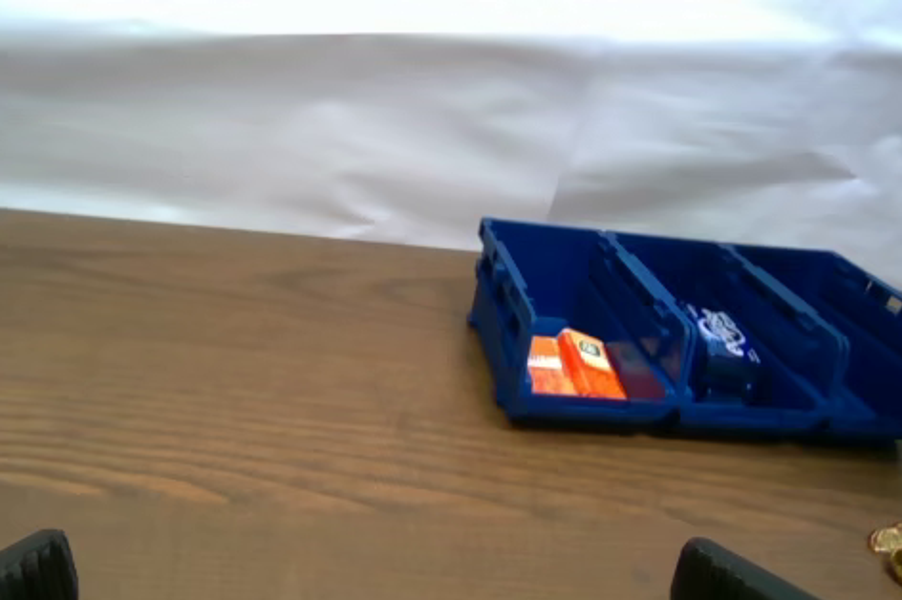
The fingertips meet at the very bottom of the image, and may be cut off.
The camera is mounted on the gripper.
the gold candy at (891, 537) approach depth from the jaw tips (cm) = 21.0
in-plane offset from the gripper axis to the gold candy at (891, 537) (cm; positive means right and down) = (28.7, 17.8)
